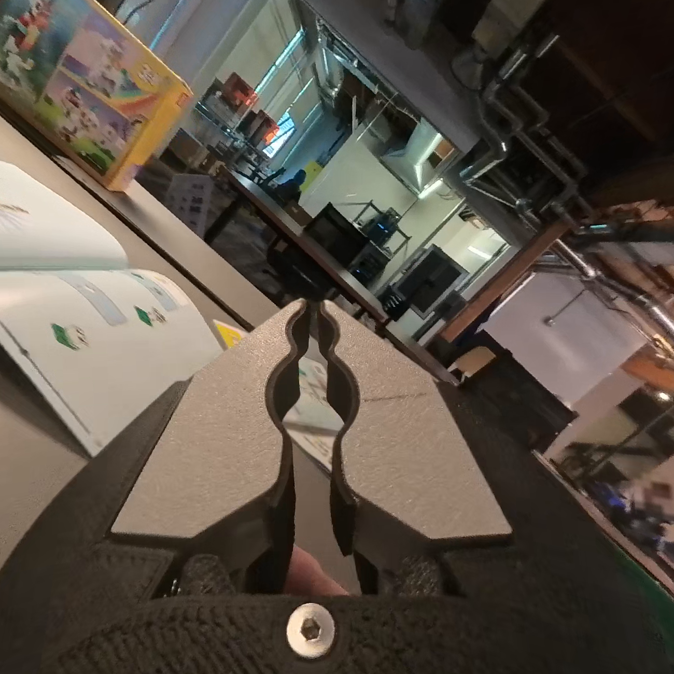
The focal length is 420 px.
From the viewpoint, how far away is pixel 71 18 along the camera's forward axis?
412 millimetres

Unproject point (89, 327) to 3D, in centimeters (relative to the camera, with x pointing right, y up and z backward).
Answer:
(-13.4, 0.5, -21.8)

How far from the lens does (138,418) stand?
0.276ft

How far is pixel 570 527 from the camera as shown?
6.7cm

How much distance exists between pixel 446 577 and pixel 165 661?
3.8 cm

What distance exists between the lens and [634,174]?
13.009 ft

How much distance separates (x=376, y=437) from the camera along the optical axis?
8.2cm

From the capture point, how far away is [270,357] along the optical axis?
10.4cm

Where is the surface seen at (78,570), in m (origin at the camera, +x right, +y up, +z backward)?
(-0.038, -0.034, -0.058)

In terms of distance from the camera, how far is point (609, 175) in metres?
4.455

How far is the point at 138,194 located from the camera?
53.3cm

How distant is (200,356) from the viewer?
297 mm

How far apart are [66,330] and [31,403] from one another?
1.74 inches

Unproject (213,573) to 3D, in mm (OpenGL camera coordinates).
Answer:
(-18, -34, -58)

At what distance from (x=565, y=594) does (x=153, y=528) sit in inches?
2.39
